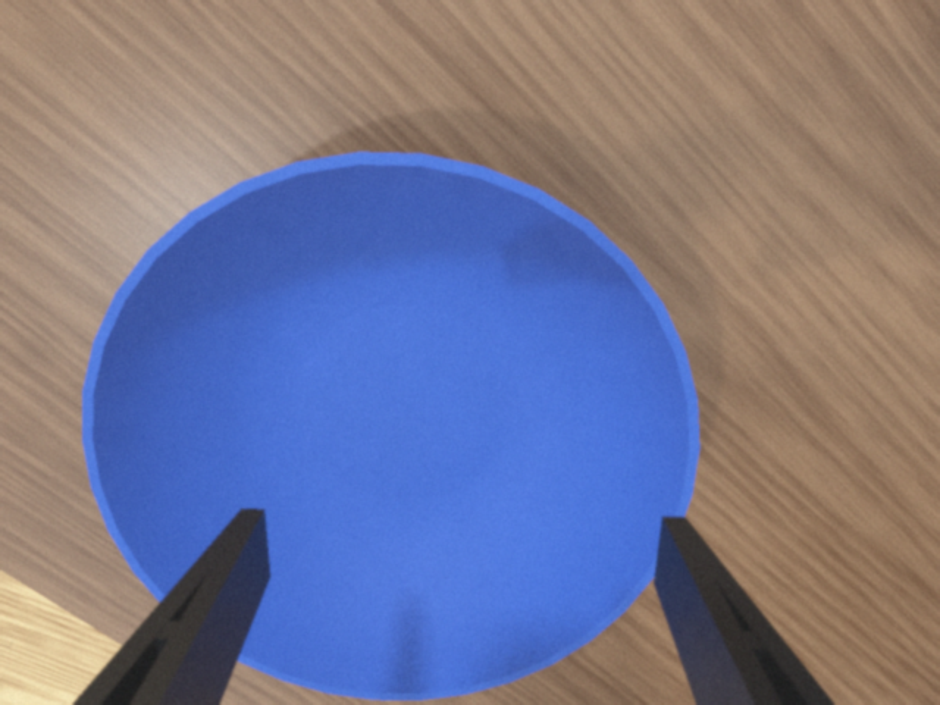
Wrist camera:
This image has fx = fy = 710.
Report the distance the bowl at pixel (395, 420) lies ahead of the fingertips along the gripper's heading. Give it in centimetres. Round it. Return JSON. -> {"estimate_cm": 12}
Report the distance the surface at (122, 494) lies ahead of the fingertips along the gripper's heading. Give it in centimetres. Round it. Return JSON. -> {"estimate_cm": 9}
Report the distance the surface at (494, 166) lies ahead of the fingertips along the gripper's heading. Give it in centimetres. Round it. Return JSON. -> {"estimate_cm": 13}
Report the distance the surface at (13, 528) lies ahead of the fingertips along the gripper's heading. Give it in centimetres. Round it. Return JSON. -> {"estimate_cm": 13}
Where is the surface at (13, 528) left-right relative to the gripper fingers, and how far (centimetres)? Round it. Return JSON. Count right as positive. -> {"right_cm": -17}
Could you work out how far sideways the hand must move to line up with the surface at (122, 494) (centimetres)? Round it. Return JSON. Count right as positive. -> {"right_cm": -10}
